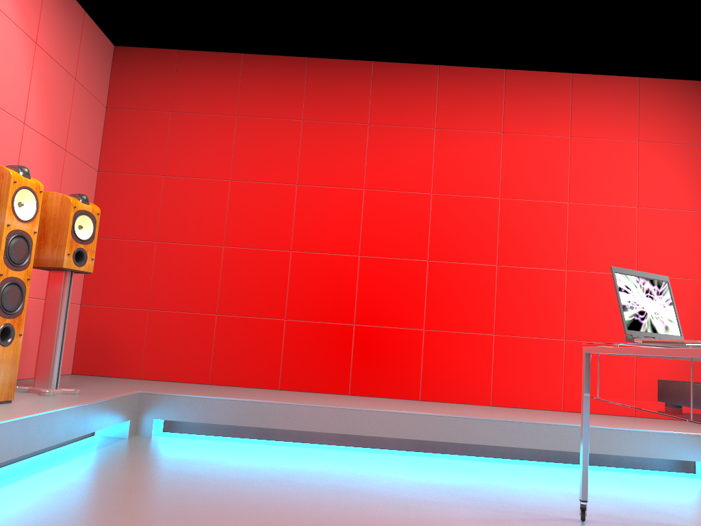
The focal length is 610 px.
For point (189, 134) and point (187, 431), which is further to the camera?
point (189, 134)

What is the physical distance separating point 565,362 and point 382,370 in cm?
129

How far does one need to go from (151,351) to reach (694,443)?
3524mm

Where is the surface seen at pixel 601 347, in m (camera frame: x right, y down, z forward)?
(0.95, 0.32, 2.29)

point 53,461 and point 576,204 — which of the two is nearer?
point 53,461

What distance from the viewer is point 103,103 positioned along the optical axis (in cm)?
455

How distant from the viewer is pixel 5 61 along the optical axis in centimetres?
334

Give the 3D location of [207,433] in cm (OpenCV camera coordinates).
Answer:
(-87, 104, 370)

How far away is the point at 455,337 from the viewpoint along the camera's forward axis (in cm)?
433

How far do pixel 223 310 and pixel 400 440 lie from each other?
62.7 inches

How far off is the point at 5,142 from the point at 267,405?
2082 mm

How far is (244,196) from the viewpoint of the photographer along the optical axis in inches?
177

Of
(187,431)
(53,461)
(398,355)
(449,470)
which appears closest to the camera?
(53,461)

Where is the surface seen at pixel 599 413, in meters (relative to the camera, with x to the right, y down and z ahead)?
(1.74, 1.05, 4.25)

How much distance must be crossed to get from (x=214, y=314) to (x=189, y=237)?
0.60 metres

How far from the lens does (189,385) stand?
4.18 m

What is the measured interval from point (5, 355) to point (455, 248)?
9.59 feet

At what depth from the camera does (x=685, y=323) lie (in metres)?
4.31

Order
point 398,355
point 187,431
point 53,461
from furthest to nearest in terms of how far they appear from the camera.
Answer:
1. point 398,355
2. point 187,431
3. point 53,461

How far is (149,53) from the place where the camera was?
184 inches

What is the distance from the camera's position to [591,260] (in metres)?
4.39

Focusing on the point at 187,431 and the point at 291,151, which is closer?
the point at 187,431

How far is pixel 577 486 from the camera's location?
2999mm
